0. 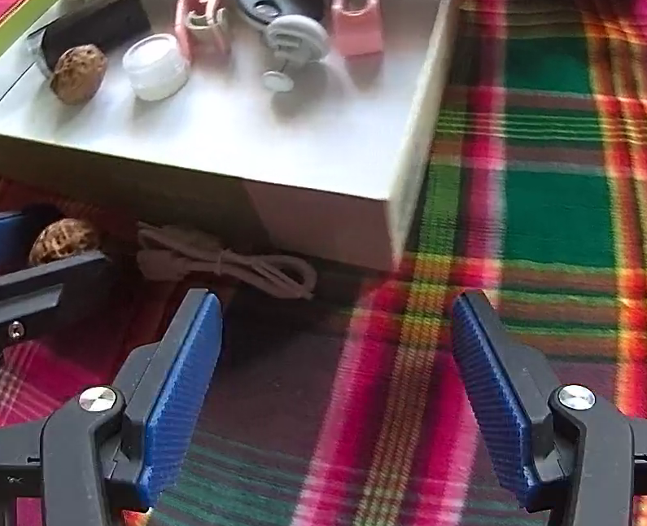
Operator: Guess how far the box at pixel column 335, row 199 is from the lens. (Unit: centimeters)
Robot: 11.8 cm.
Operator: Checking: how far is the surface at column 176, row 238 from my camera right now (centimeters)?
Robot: The camera is 15.1 cm from the surface at column 176, row 238.
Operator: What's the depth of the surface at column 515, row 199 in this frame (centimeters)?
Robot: 14.8 cm, roughly.
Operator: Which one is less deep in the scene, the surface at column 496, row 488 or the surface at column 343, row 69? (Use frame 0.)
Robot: Closer: the surface at column 496, row 488
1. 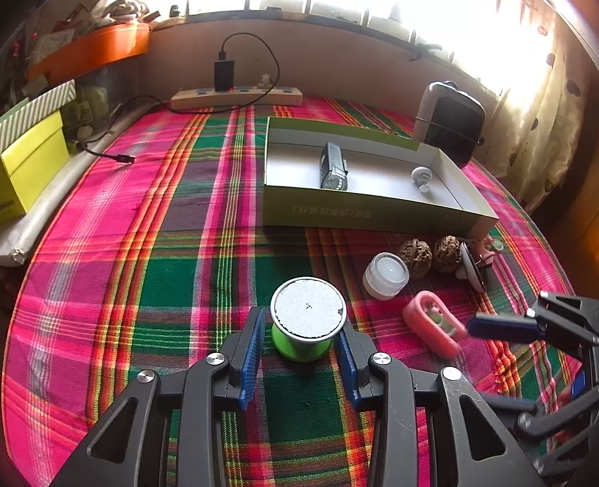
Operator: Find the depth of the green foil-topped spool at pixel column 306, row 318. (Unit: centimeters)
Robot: It's roughly 9.7 cm from the lens.
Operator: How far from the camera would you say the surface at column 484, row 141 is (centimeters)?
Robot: Somewhere near 59.0 cm.
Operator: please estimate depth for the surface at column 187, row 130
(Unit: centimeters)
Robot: Around 28.1 cm.
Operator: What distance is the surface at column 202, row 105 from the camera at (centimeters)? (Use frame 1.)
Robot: Roughly 36.5 cm from the viewpoint.
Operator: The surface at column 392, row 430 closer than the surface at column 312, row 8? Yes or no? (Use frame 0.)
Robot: yes
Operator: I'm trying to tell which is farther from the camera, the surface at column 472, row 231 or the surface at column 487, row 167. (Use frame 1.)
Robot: My answer is the surface at column 487, row 167.
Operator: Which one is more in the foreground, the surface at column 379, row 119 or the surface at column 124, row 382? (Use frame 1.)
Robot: That would be the surface at column 124, row 382.
